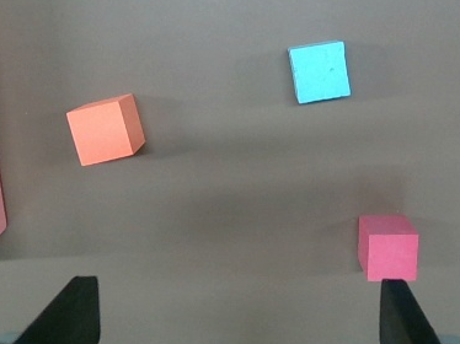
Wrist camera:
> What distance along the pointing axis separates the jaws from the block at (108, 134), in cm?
36
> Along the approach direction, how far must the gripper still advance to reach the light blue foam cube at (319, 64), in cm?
36
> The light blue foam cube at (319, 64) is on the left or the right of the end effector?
right
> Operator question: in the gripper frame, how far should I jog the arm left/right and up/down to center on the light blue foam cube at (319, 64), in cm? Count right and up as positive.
6, 8
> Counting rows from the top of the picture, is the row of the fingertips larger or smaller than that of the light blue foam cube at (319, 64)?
larger
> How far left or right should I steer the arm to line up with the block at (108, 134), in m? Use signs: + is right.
-0.17
